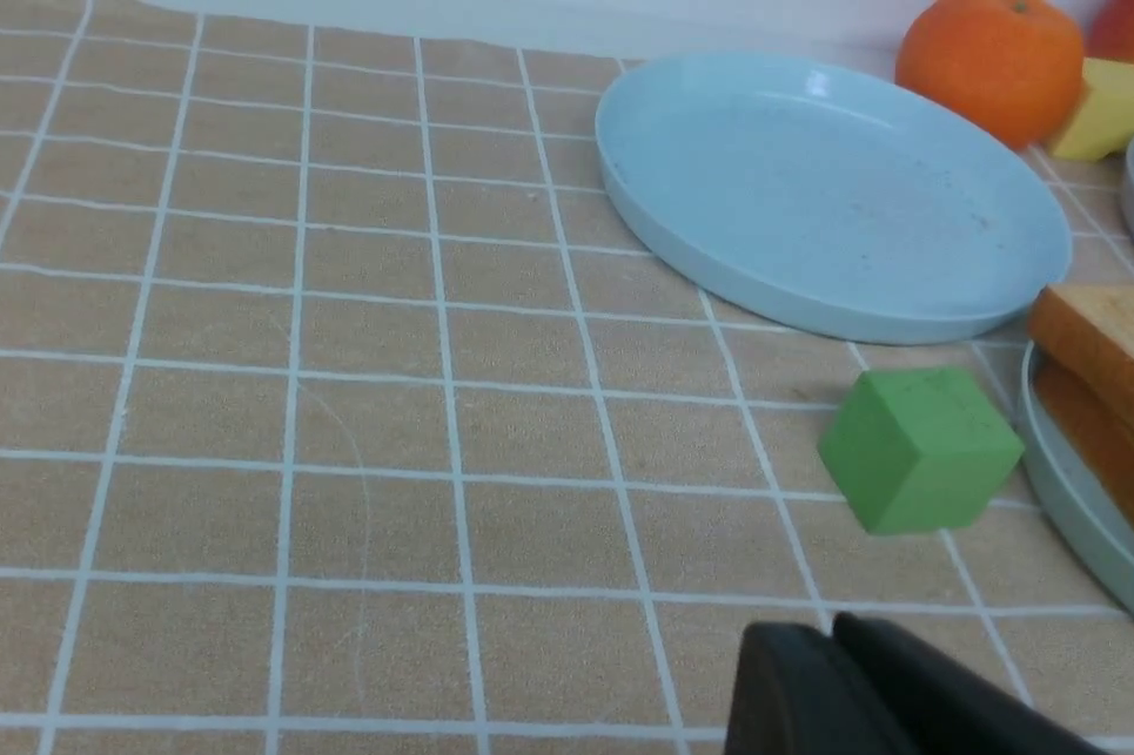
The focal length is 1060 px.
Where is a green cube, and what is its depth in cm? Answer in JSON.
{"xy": [918, 451], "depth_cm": 28.5}
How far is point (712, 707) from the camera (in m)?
0.257
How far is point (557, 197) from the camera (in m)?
0.406
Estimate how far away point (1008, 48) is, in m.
0.451
